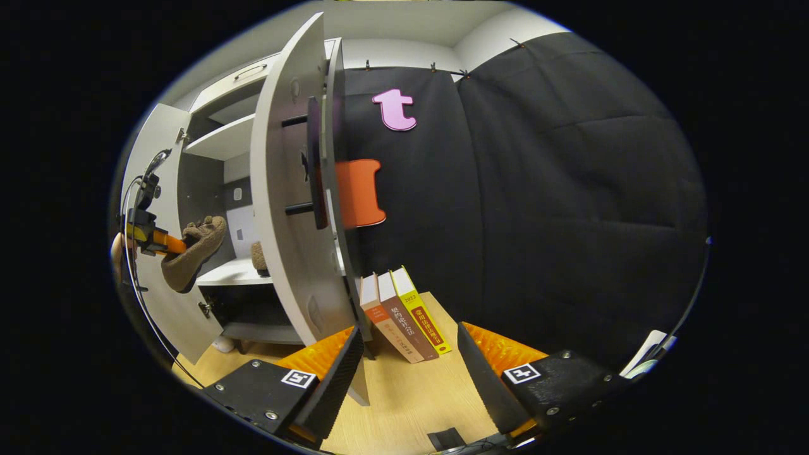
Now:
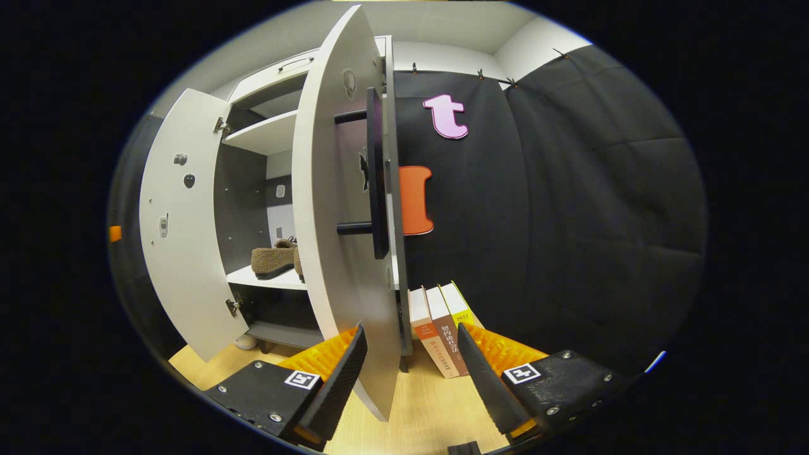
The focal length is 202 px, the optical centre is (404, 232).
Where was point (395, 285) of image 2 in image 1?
[342, 270]
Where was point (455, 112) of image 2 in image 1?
[404, 105]
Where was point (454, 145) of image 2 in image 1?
[403, 136]
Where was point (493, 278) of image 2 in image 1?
[450, 262]
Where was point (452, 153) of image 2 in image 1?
[400, 144]
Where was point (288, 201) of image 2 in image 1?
[246, 202]
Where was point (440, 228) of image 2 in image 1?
[392, 217]
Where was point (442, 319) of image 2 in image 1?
[390, 301]
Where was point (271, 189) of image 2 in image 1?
[229, 193]
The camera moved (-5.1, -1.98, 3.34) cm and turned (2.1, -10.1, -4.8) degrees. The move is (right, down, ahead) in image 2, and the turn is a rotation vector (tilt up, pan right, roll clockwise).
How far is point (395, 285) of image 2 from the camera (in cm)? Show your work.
Match in image 1: (342, 270)
Lens distortion: too large to triangulate
Depth by eye ≈ 40.6 cm
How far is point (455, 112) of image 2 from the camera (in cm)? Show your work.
Match in image 1: (404, 105)
Lens distortion: too large to triangulate
Depth by eye ≈ 84.2 cm
